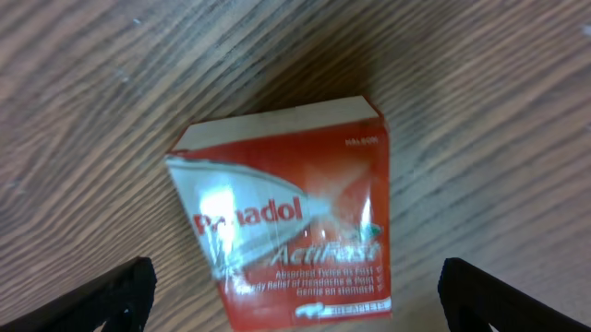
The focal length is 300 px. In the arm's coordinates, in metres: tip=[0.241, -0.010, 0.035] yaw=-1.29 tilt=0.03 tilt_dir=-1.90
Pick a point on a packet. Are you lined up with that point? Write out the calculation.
Packet: pixel (280, 171)
Going straight down, the gripper lands at: (291, 245)
Gap right in the image ≈ -0.003 m
Gap up in the image ≈ 0.029 m
Image right, in the arm's axes = (cos(yaw), sin(yaw)) = (cos(-1.29), sin(-1.29)) = (0.277, -0.961)
Image up, in the arm's axes = (-sin(yaw), cos(yaw)) = (0.961, 0.277)
Move = gap right · image right + gap up · image up = -0.003 · (0.277, -0.961) + 0.029 · (0.961, 0.277) = (0.027, 0.011) m
Target = tip + move = (0.241, -0.010) + (0.027, 0.011) = (0.268, 0.001) m
Length of the move = √(0.027² + 0.011²) = 0.029 m
Lined up (within 0.02 m)? 0.029 ≥ 0.02, so no
